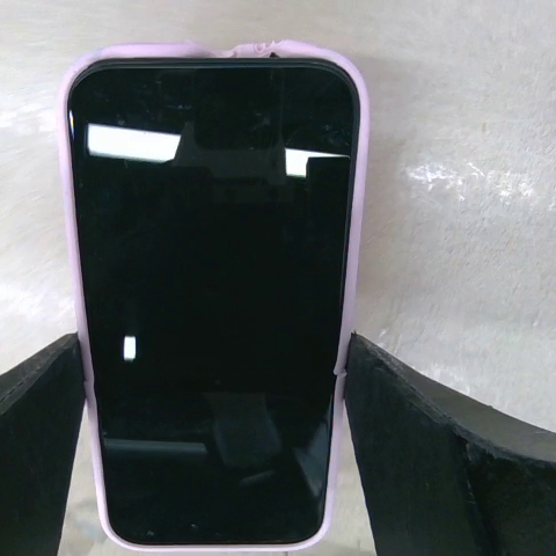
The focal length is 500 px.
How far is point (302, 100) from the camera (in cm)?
11.5
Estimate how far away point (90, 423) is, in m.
0.141
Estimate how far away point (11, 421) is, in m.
0.090
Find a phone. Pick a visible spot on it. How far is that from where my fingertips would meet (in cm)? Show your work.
Where the fingertips would meet: pixel (213, 374), depth: about 14.8 cm
Phone: pixel (212, 141), depth: about 11.7 cm
Forward = object depth - fingertip depth = 11.7 - 14.8 = -3.1 cm
Right of the fingertips: about 0.0 cm
Down from the fingertips: about -6.0 cm
Straight-line distance = sqrt(forward^2 + right^2 + down^2) = sqrt((-3.1)^2 + 0.0^2 + (-6.0)^2) = 6.8 cm
